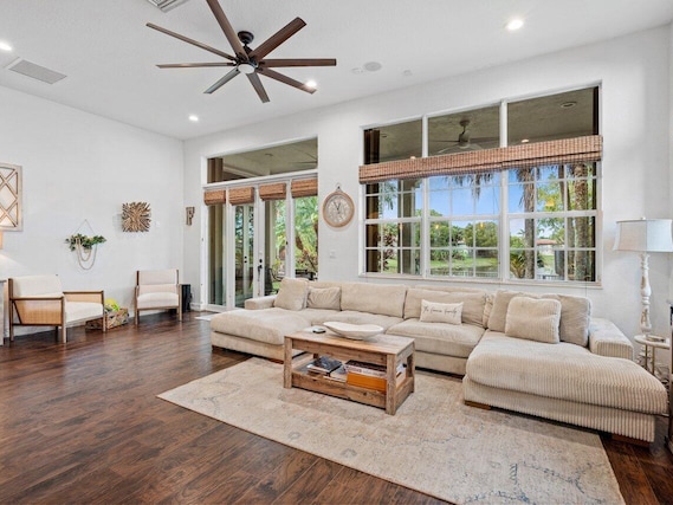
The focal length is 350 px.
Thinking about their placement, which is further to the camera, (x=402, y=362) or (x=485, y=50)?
(x=485, y=50)

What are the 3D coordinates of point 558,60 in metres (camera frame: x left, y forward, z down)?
(-2.48, 3.92, -2.14)

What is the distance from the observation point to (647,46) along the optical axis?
3.51 m

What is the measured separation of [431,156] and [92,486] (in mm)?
4534

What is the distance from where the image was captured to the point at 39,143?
5.19 meters

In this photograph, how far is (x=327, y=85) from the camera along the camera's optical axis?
189 inches

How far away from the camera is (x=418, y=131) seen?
4893 mm

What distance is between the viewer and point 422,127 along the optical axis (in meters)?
4.78

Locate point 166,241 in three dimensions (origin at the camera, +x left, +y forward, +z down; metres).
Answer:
(3.35, 6.99, -0.21)

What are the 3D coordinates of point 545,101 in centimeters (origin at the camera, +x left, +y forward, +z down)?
(-244, 411, -177)

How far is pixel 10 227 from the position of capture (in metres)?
4.86

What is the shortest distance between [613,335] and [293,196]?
462cm

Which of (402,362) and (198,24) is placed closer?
(402,362)

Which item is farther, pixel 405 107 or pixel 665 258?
pixel 405 107

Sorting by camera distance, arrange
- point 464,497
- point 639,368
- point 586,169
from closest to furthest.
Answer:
point 464,497, point 639,368, point 586,169

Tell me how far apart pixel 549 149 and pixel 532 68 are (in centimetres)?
102

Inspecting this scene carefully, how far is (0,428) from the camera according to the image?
2416 mm

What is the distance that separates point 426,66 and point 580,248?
9.05 feet

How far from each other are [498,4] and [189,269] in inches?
255

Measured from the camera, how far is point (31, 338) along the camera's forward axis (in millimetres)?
4833

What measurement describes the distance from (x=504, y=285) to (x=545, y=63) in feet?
8.46

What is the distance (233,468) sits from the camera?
2.00m

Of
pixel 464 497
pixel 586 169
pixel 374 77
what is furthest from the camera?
pixel 374 77
